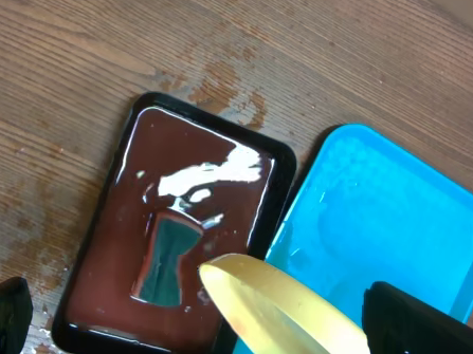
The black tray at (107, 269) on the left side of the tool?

Yes

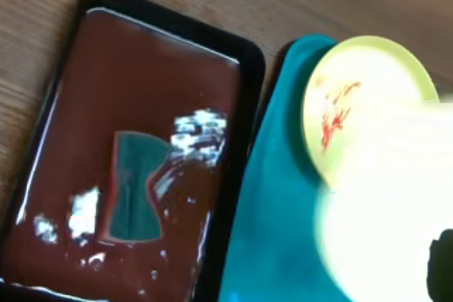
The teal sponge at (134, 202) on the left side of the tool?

Yes

